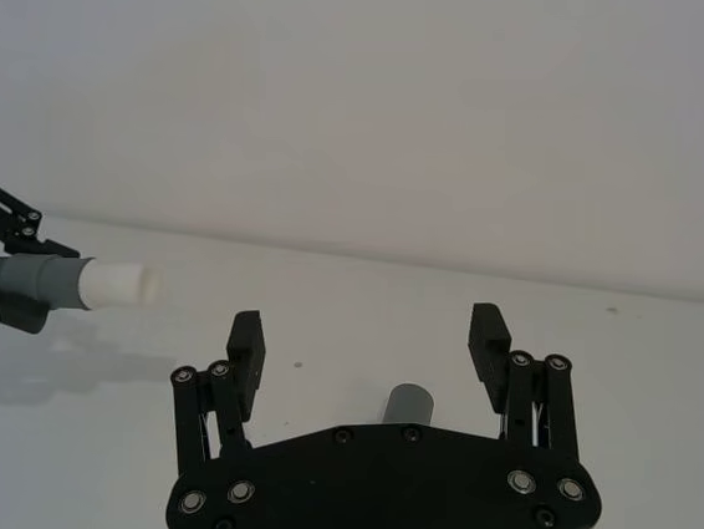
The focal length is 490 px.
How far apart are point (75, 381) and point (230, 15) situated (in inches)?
10.00

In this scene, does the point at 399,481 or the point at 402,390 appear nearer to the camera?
the point at 399,481

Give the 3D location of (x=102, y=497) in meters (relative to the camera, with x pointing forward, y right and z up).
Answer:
(0.236, -0.121, -0.113)

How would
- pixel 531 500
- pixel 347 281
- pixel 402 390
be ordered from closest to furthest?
pixel 531 500 < pixel 402 390 < pixel 347 281

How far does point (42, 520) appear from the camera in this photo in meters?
0.23

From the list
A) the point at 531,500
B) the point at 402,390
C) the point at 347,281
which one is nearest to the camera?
the point at 531,500

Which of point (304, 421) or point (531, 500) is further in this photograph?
point (304, 421)

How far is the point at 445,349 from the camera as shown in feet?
1.08

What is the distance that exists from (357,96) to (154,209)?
0.21m

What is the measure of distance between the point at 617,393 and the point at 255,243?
29.8 centimetres

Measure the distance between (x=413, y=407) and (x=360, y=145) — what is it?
0.635 feet

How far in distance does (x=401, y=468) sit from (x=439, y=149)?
28.3 cm

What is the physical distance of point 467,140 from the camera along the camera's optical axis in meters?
0.34

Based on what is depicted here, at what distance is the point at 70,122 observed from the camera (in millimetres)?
394

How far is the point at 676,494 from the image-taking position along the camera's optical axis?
251 mm

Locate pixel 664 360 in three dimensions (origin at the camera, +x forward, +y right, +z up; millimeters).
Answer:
(331, 212, -65)

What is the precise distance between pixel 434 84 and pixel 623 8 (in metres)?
0.12

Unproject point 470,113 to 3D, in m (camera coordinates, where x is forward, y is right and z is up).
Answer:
(0.331, 0.081, 0.102)

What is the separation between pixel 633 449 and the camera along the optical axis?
271 millimetres

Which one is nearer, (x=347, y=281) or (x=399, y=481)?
(x=399, y=481)

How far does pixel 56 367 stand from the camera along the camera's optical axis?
11.80 inches

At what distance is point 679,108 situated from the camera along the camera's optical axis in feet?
1.01

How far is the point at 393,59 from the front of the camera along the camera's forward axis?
31.9 centimetres
